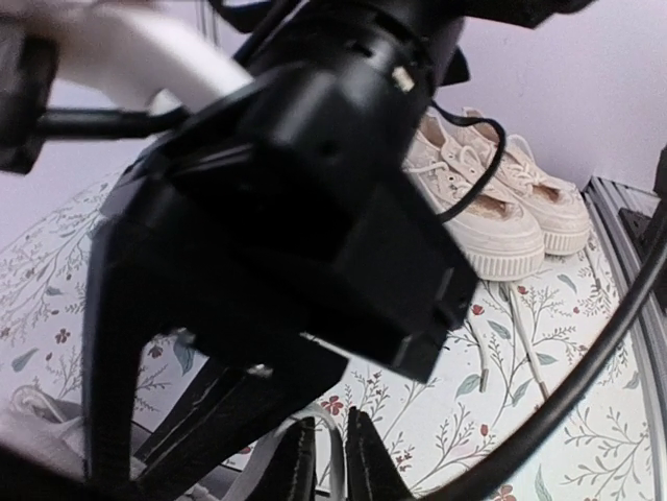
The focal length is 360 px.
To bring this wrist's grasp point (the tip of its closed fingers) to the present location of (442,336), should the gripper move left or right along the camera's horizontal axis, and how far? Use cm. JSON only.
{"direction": "right", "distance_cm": 2.4}

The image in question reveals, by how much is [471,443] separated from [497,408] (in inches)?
1.27

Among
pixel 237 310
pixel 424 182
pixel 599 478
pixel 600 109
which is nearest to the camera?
pixel 237 310

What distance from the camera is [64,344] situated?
0.769 feet

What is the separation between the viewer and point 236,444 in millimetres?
80

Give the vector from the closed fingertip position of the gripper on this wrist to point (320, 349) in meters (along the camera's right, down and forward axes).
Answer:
(-0.003, -0.028, -0.013)

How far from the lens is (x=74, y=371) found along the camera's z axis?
0.216 metres

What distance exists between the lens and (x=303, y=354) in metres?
0.079

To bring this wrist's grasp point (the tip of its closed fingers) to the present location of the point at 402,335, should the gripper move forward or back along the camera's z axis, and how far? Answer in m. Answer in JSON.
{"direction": "back", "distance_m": 0.031}

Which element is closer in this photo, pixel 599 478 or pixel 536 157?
pixel 599 478

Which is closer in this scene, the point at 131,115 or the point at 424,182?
the point at 131,115

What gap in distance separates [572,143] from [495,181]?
0.979 feet

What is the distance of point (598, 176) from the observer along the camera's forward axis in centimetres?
49.4

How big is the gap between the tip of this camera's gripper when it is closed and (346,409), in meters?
0.127

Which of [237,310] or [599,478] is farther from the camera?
[599,478]

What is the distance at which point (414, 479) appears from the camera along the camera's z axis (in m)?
0.170

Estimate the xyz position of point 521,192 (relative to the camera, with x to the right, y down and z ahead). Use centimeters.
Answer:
(20.3, -5.6, 33.8)

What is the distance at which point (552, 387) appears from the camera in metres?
0.208

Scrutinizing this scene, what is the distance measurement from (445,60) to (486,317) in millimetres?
219

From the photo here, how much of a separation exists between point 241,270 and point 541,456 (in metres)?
0.224

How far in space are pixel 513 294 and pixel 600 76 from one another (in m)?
0.429

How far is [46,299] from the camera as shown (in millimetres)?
274

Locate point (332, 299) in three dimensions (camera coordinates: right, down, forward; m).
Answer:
(0.000, 0.009, 0.061)

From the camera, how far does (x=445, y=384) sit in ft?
0.723

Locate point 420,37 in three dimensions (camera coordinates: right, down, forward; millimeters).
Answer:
(27, -61, 90)

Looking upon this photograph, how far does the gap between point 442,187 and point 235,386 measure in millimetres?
298

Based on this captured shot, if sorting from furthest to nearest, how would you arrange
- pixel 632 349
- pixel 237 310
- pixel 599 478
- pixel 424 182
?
pixel 424 182
pixel 632 349
pixel 599 478
pixel 237 310
